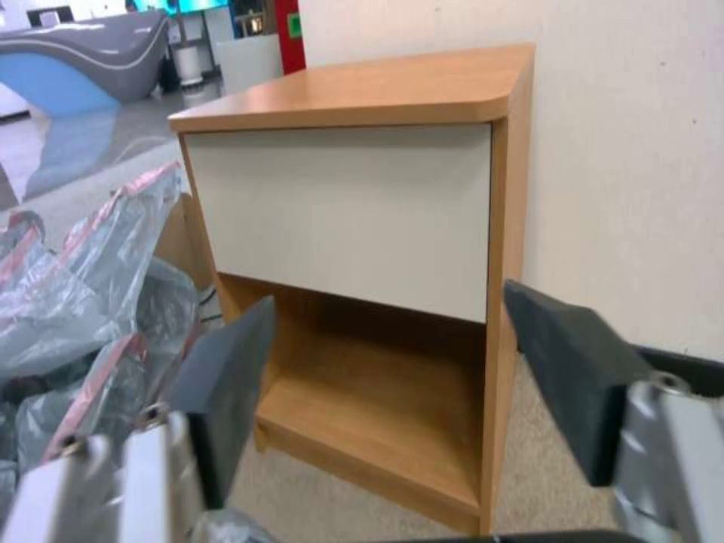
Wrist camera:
Looking at this photo, what's the depth of the surface at (36, 410)? [cm] Answer in JSON.
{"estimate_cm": 60.5}
Determine the distance from the surface at (227, 305) to the table near (339, 218). [cm] Answer in JSON.
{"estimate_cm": 24.6}
How far into the scene is the table near (339, 218), counting from the camera? [cm] Answer in JSON.
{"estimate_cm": 41.4}
distance camera the surface at (70, 266)
[cm] Answer in JSON.
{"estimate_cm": 71.8}
Along the viewing direction, how far away is the surface at (574, 55)? [cm] Answer in JSON.
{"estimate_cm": 57.7}
Identify the one closer to the camera: the surface at (464, 308) or the surface at (227, 305). Answer in JSON.
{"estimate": "surface at (464, 308)"}
